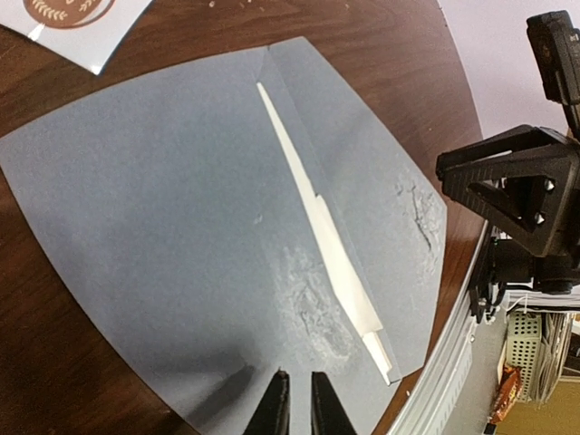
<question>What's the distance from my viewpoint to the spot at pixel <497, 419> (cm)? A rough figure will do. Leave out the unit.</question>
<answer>50</answer>
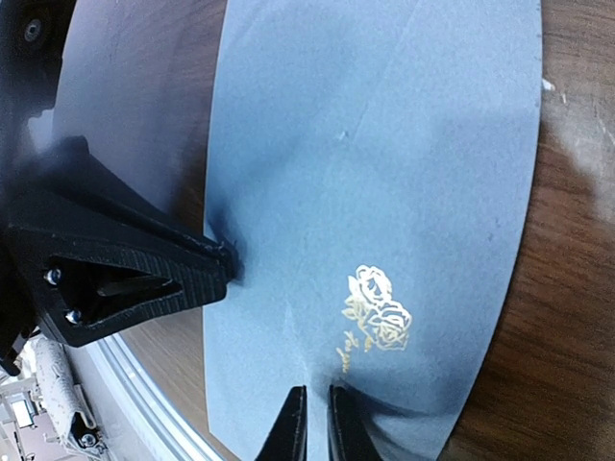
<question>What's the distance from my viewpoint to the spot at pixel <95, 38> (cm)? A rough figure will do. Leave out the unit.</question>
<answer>24</answer>
